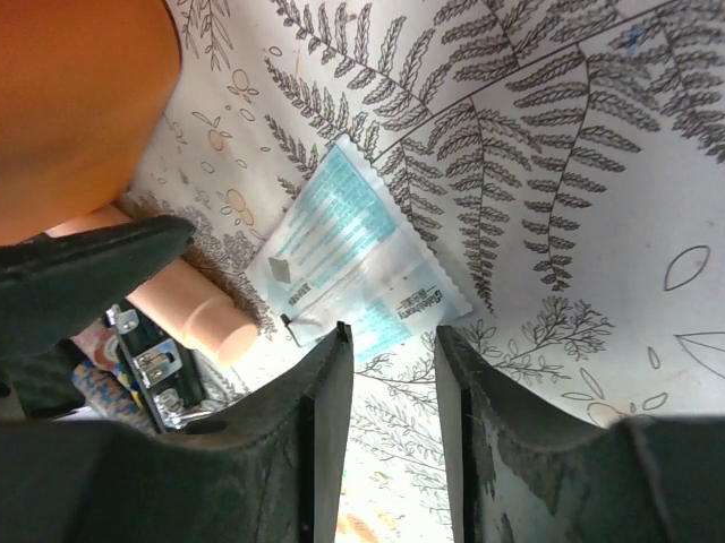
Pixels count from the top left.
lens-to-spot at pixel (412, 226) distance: 0.136m
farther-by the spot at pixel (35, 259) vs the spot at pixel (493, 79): 0.034m
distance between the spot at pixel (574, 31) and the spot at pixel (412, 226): 0.065m
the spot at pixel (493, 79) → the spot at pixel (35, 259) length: 0.123m
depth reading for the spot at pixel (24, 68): 0.143m
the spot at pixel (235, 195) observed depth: 0.195m
